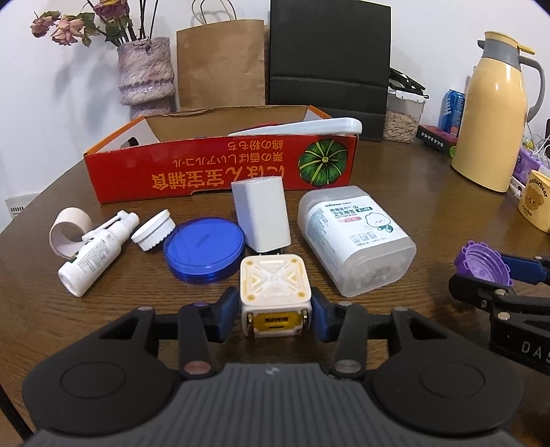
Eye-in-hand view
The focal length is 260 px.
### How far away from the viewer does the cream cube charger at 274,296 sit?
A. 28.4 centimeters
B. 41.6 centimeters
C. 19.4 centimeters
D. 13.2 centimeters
D.

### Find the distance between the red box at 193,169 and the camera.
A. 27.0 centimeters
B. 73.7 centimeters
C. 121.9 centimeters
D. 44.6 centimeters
A.

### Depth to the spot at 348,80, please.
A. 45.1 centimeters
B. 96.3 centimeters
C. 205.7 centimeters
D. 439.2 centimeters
A.

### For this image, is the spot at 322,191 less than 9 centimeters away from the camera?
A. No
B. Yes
A.

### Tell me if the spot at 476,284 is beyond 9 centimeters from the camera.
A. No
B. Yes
B.

